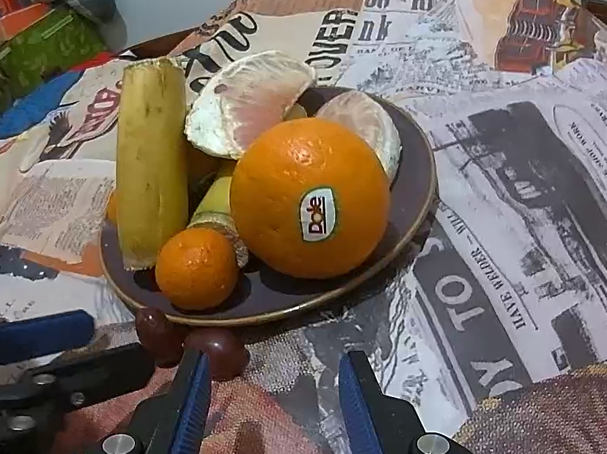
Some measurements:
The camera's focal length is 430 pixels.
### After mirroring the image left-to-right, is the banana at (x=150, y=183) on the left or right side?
right

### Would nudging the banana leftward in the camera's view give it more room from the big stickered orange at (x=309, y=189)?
yes

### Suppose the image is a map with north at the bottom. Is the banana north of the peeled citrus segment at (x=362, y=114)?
yes

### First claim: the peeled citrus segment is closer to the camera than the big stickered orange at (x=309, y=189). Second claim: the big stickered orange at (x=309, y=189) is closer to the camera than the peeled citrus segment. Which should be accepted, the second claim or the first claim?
the second claim

